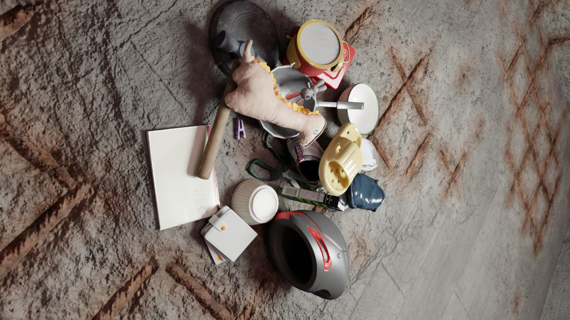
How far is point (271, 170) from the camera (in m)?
1.06
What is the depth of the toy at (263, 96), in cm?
93.0
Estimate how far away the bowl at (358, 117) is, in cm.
121.0
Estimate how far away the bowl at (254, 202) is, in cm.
98.7
